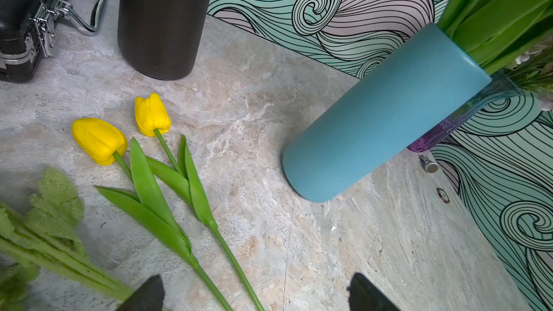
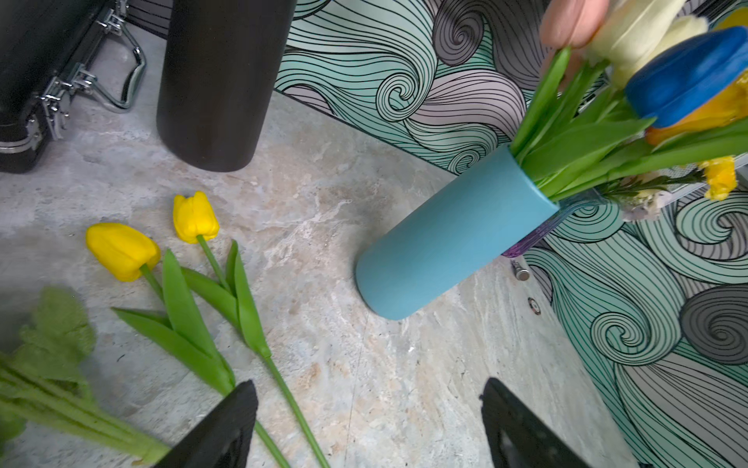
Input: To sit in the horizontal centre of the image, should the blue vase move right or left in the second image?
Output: left
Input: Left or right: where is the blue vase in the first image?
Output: right
